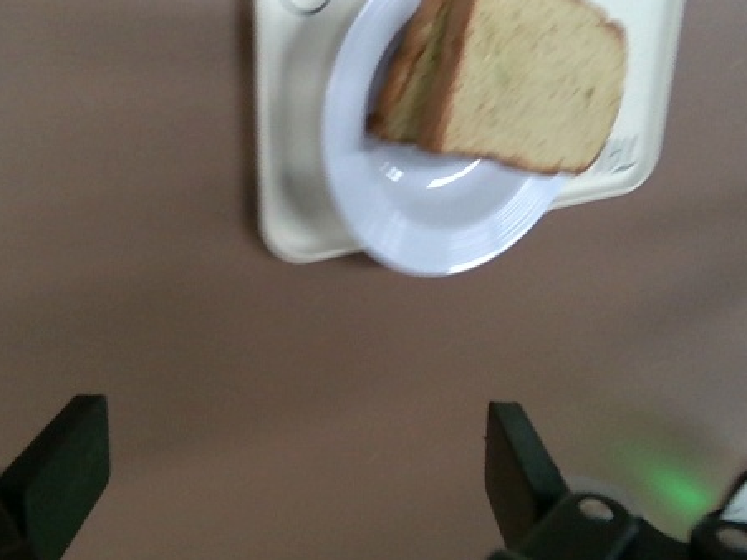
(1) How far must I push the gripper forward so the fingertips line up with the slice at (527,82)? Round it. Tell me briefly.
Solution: It's 9 inches.
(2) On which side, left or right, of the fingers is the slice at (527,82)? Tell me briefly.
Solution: It's right for the slice at (527,82).
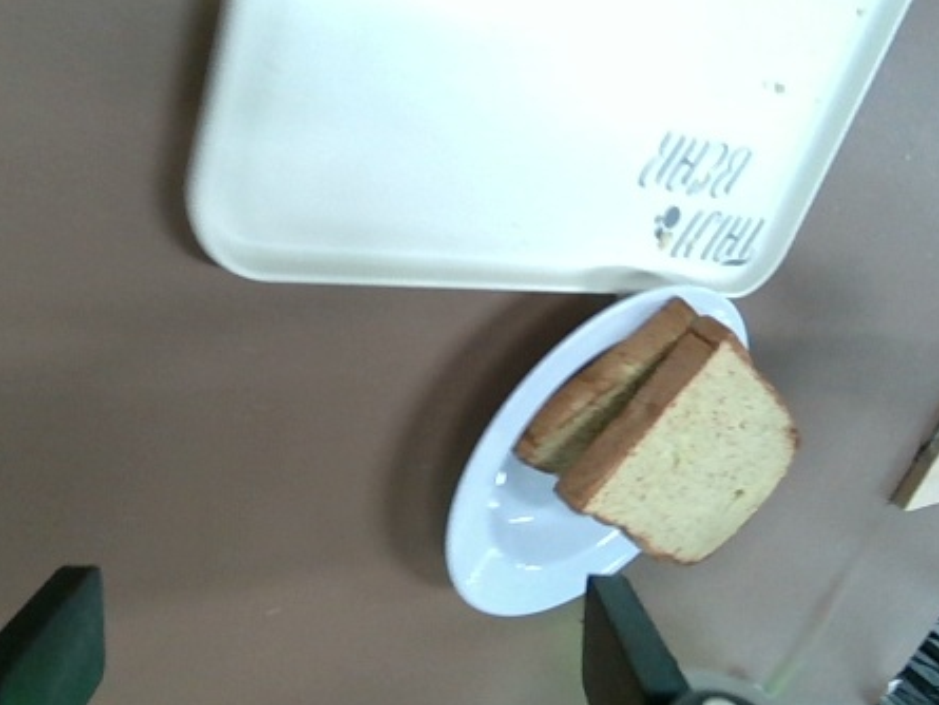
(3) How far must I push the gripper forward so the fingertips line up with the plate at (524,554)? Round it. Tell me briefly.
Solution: It's 12 inches.
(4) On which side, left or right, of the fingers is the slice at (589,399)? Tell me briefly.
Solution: It's right for the slice at (589,399).
